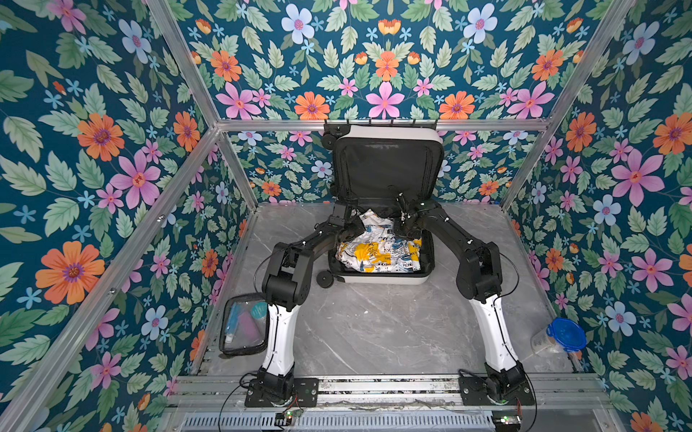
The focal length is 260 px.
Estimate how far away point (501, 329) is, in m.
0.640
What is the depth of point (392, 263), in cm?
92.6
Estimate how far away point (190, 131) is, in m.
0.841
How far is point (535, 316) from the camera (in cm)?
90.0
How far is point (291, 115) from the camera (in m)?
0.933
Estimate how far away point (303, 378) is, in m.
0.773
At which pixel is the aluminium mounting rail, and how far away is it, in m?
(187, 395), 0.763 m
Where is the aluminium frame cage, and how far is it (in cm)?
(119, 266), 56.8 cm
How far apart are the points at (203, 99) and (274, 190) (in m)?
0.437
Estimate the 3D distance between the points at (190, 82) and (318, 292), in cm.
79.1
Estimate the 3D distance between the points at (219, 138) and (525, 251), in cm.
128.8
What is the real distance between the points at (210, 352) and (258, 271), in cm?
29.9
